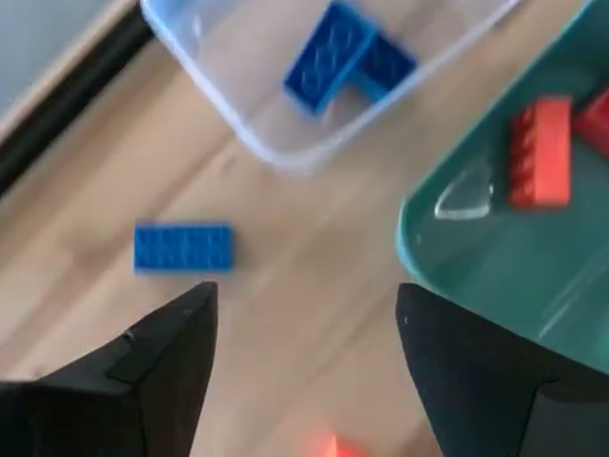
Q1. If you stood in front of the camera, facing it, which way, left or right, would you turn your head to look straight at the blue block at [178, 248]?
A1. right

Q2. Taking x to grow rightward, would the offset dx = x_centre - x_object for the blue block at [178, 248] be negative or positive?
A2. positive

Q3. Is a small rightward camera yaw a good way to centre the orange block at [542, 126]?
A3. yes

